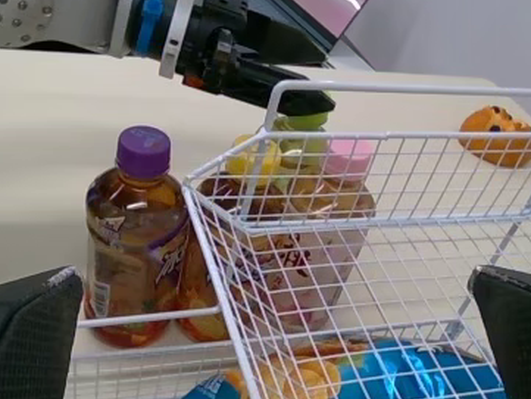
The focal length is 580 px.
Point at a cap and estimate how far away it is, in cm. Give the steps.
Location: (141, 158)
Edges: (116, 151), (169, 151)
Span in the image = 169 - 116 = 53 px
True span ~ 2.7 cm
Distance = focal length * true span / span in the image = 580 * 2.7 / 53 = 29.5 cm
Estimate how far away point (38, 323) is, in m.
0.079
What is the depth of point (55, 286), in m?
0.086
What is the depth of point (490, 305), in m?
0.099
